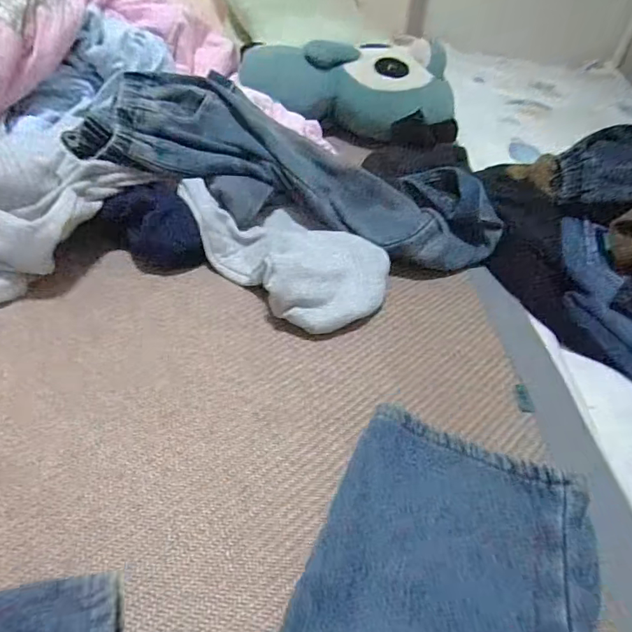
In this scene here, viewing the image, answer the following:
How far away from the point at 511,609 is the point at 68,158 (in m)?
0.70

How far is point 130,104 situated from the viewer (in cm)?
66.1

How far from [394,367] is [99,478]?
33.2 centimetres

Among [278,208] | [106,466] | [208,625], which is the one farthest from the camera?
[278,208]

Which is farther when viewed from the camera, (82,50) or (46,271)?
(82,50)

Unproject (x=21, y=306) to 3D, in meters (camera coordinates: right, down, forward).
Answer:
(-0.350, -0.012, 0.580)

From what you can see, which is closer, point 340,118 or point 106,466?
point 106,466

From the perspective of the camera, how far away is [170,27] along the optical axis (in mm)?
953

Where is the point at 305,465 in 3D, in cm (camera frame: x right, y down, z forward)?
(-1.0, 14.3, 46.8)

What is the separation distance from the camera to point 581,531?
42.0 cm

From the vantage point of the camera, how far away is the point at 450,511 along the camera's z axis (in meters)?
0.44

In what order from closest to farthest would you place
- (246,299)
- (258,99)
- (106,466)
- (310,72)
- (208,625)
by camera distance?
(208,625)
(106,466)
(246,299)
(258,99)
(310,72)

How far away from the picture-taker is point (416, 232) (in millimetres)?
712

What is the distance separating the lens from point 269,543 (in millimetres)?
407

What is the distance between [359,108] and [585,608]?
974mm

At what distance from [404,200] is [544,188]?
271 mm

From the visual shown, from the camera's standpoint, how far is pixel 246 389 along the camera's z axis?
1.735 ft

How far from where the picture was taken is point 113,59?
83.7 cm

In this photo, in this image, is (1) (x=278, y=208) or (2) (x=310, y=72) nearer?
(1) (x=278, y=208)

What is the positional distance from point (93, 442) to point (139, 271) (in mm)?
270

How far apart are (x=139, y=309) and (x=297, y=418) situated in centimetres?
24.7

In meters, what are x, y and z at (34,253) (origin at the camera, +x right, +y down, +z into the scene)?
(-0.323, -0.072, 0.561)

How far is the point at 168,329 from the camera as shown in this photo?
0.59 meters
